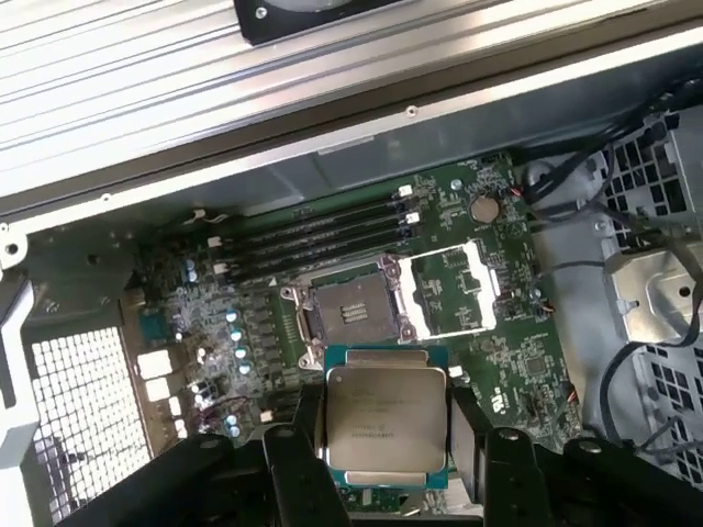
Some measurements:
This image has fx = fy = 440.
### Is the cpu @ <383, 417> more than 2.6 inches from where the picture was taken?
yes

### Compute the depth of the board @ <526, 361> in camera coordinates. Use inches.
12.8 inches

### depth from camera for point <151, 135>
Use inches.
14.3 inches

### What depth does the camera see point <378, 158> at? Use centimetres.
26.8 centimetres

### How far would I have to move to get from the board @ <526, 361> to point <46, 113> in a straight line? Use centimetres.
44.4 centimetres

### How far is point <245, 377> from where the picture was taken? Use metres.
0.336 metres

